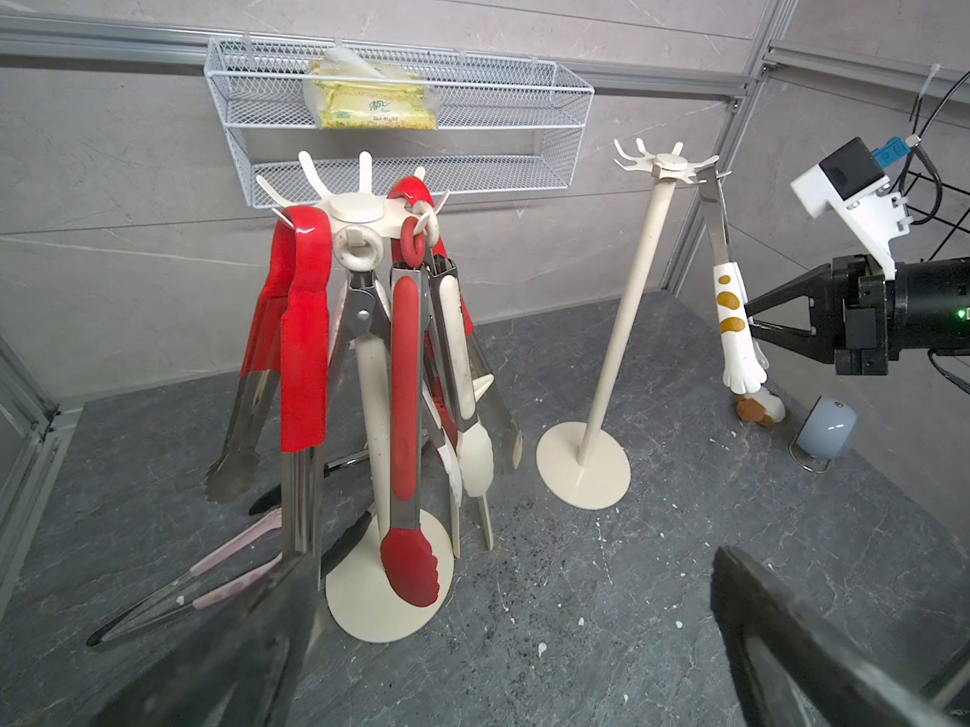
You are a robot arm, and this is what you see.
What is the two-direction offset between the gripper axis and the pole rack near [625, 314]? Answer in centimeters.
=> 11.6 cm to the right / 7.2 cm down.
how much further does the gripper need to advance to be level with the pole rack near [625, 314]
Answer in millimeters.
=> 323 mm.
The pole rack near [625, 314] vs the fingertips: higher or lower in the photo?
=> Higher.
